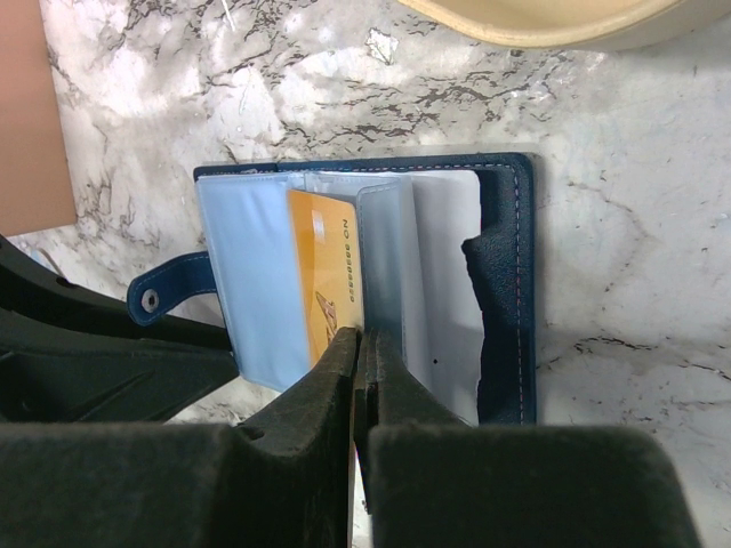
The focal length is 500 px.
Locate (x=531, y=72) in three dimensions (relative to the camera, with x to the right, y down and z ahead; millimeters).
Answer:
(40, -49, 118)

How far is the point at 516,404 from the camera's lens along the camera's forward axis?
0.472 ft

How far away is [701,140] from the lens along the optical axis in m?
0.098

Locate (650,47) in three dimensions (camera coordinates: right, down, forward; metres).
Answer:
(0.059, -0.047, 0.100)

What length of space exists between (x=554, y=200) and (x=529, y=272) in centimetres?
2.0

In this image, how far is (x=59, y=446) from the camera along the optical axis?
0.111ft

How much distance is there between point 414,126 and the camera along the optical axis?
145 millimetres

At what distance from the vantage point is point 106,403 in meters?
0.210

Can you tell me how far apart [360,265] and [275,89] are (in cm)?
7.8

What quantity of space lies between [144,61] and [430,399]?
222 mm

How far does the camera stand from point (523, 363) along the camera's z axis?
138 millimetres

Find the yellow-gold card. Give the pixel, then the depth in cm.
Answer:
(324,263), 16.3 cm

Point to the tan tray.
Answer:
(562, 18)

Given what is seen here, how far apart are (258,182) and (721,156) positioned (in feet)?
0.475

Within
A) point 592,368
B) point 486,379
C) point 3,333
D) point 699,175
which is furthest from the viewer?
point 3,333

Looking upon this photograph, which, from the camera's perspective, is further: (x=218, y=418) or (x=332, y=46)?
(x=218, y=418)

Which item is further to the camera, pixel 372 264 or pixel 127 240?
pixel 127 240

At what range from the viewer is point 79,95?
29.3cm

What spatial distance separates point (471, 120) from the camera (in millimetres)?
132
